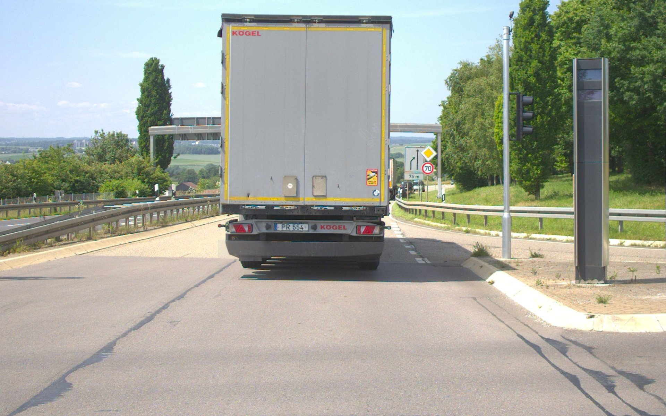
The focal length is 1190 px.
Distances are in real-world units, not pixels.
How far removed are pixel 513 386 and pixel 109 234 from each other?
19.8 metres

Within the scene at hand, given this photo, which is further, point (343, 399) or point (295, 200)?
point (295, 200)

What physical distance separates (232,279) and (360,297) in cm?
301

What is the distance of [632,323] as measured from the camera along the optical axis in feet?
39.6

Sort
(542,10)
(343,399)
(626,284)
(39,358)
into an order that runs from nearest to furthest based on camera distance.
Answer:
(343,399) < (39,358) < (626,284) < (542,10)

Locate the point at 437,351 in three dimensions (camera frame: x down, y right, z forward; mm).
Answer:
(1314, 955, 10665)

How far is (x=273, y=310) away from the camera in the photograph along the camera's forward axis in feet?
45.9

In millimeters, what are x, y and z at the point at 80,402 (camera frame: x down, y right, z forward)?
(1393, -1764, 8385)

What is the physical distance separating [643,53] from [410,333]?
125 ft

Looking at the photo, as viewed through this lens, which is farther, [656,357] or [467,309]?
[467,309]

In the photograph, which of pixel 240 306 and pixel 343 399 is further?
pixel 240 306

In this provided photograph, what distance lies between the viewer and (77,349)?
10.6 metres

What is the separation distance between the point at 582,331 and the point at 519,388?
331 cm

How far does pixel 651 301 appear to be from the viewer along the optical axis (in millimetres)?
13809

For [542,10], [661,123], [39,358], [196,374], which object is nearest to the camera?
[196,374]

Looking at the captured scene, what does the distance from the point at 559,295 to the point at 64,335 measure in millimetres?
6222

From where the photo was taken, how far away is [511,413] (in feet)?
25.8

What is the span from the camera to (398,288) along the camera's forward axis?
670 inches

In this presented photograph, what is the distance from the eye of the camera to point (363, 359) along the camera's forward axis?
10.1 m

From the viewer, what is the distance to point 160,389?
28.4 ft

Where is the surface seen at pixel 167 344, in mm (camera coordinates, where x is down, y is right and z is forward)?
(1291, -1504, 10944)

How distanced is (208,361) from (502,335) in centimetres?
321

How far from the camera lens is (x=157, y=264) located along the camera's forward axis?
21.1 m
